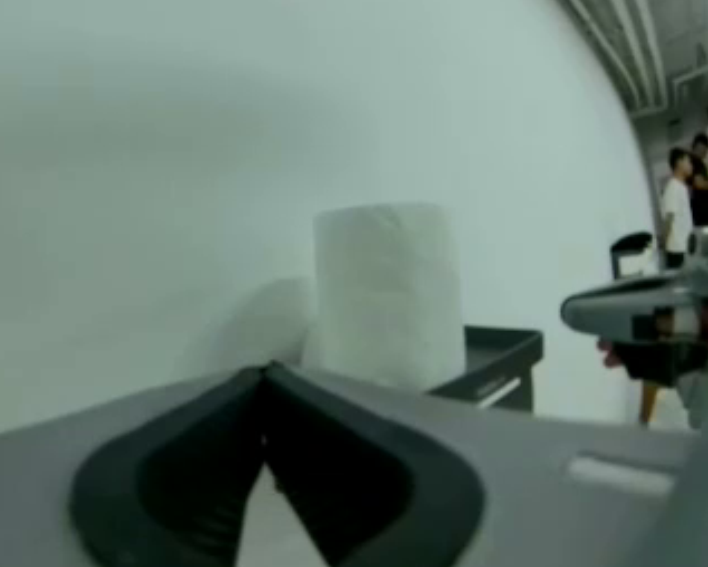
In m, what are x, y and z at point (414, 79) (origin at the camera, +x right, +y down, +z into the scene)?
(0.085, -0.239, 0.369)

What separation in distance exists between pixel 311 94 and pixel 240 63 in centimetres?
7.1

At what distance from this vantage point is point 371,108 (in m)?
0.31

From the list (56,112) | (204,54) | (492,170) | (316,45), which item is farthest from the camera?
(492,170)

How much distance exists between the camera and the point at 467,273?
416 millimetres

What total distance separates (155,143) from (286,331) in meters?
0.16

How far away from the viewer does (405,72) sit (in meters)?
0.36

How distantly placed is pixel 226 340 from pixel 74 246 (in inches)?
4.48

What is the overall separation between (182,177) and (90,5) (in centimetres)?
14.6

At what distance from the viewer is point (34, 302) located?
0.434 feet

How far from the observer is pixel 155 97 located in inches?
6.72

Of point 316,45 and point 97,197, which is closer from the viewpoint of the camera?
point 97,197

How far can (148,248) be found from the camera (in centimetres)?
17.6

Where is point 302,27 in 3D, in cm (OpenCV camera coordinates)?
(-3.5, -23.6, 25.5)

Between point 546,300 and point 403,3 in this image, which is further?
point 546,300

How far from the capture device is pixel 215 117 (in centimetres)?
20.3

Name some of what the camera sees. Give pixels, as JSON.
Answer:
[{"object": "roll", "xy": [383, 291]}]

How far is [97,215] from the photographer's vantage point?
0.501 feet
